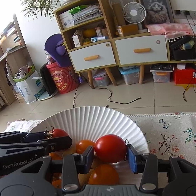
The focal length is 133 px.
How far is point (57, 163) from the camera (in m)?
0.083
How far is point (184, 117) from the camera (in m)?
0.211
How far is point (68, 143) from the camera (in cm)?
18.0
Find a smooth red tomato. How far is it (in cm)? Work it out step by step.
Location: (110, 148)
Opposite edges: (106, 134), (115, 162)
Span in pixels = √((115 - 106)² + (162 - 134)²) = 29 px
Physical span ≈ 3.0 cm
Distance from the camera = focal length · physical span / span in pixels = 133 · 3.0 / 29 = 13.8 cm
